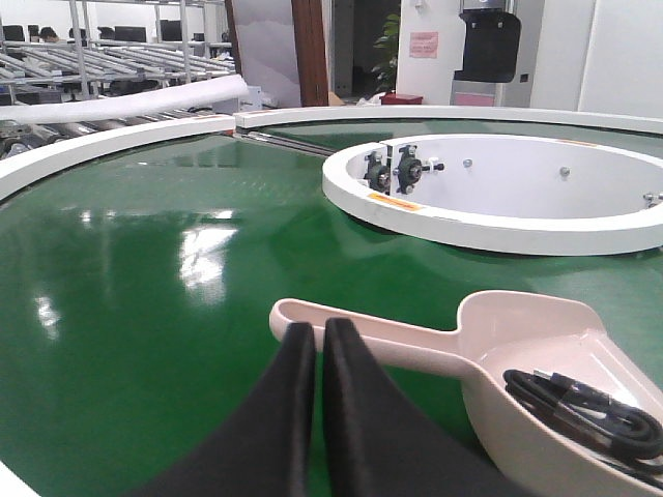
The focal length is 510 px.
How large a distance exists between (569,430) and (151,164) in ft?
2.926

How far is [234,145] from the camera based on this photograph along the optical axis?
3.988 feet

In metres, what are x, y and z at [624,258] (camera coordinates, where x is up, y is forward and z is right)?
(-0.039, 0.599, 0.357)

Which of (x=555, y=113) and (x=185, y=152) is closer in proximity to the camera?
(x=185, y=152)

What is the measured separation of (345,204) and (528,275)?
0.890 ft

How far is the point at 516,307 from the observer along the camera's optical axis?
0.425m

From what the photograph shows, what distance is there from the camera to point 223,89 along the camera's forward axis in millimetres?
1823

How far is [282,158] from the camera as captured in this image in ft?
3.566

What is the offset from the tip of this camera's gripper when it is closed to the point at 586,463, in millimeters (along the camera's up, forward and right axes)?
(-82, 121, 126)

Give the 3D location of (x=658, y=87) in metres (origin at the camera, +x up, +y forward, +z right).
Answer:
(0.858, 3.186, 2.115)

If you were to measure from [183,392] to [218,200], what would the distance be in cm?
46.5

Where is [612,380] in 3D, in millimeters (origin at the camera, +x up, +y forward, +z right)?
(-118, 389, 223)

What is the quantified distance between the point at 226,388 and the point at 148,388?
0.183ft

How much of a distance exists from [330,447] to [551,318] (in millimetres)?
386

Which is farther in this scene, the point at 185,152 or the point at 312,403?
the point at 185,152

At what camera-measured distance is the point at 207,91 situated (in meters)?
1.828

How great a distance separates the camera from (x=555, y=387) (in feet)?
1.139

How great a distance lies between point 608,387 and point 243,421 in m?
0.392

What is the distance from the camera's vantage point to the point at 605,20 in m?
3.297

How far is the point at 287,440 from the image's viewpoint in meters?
0.070

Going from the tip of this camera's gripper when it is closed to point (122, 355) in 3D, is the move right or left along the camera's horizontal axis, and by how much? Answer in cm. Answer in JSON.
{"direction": "left", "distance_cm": 15.7}

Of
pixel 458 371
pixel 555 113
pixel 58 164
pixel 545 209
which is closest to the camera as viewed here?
pixel 458 371

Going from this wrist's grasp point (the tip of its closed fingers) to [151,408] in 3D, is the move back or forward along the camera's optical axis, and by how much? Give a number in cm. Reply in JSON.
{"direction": "forward", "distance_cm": 23.4}

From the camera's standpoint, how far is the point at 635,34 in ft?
10.503

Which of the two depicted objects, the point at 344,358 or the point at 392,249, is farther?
the point at 392,249

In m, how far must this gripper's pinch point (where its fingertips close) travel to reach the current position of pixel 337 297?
0.395

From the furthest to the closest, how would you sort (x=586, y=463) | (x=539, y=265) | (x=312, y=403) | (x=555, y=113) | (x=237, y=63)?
(x=237, y=63), (x=555, y=113), (x=539, y=265), (x=586, y=463), (x=312, y=403)
